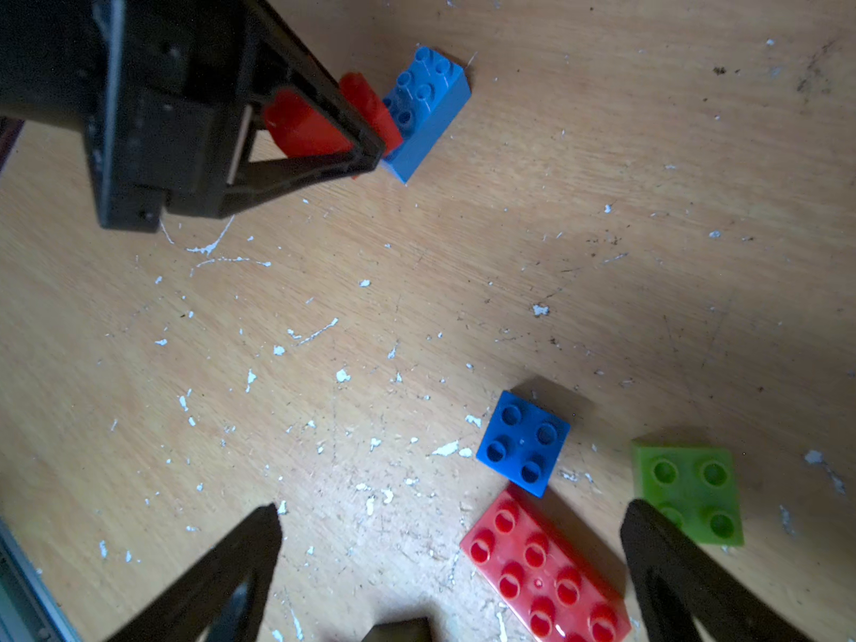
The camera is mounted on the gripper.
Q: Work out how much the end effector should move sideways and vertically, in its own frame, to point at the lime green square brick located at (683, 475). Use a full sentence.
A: Aligning the claw with the lime green square brick located at (683, 475) in the end effector's frame takes 9.1 cm right and 2.3 cm down.
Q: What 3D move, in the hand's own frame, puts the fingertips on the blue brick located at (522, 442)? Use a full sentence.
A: Using the gripper's own axes, the move from the fingertips to the blue brick located at (522, 442) is 3.5 cm right, 2.6 cm down and 5.4 cm forward.
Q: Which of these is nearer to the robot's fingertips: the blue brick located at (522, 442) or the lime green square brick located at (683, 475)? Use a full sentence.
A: Out of the blue brick located at (522, 442) and the lime green square brick located at (683, 475), the TCP is closer to the blue brick.
